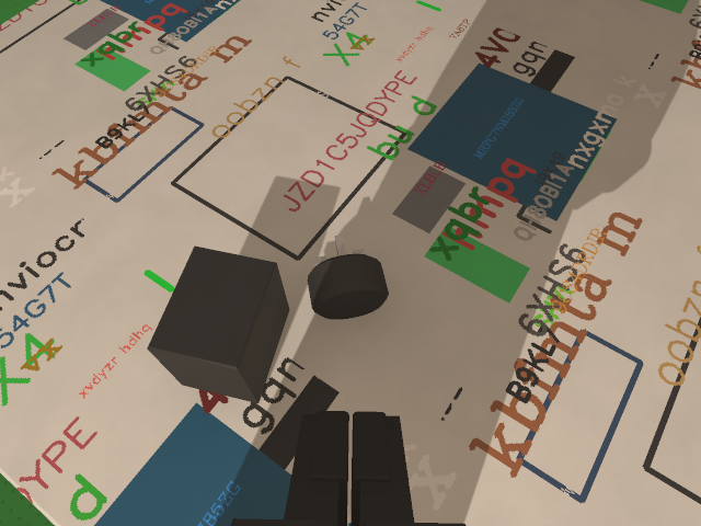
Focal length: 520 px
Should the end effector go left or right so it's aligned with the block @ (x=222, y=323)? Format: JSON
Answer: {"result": "left"}
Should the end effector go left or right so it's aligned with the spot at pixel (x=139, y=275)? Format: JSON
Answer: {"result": "left"}
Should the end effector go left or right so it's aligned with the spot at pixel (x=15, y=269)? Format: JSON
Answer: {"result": "left"}
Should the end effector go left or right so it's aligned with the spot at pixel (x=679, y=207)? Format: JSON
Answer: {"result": "right"}
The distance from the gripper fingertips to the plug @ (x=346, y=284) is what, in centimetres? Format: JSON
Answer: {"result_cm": 11.0}
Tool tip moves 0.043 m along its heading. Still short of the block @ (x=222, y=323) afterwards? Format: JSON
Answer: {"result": true}
